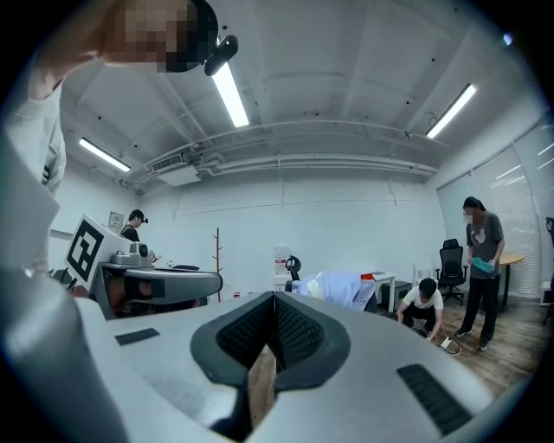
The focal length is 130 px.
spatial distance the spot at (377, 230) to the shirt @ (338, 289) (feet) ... 8.5
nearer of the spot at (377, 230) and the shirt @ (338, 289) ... shirt @ (338, 289)
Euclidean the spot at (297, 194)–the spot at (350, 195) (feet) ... 3.4
